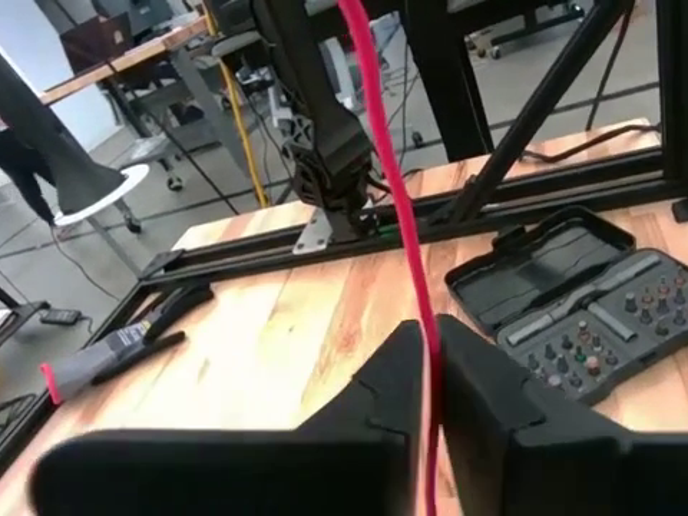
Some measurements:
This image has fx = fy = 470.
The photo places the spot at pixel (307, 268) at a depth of 615 mm.
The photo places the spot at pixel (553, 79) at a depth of 394 mm.
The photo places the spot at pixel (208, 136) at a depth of 3441 mm.
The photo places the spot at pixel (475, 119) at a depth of 896 mm.
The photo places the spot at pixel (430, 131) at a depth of 2596 mm.
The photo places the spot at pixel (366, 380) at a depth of 73 mm.
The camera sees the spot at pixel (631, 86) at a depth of 2127 mm.
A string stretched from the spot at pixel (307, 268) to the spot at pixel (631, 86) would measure 2254 mm.
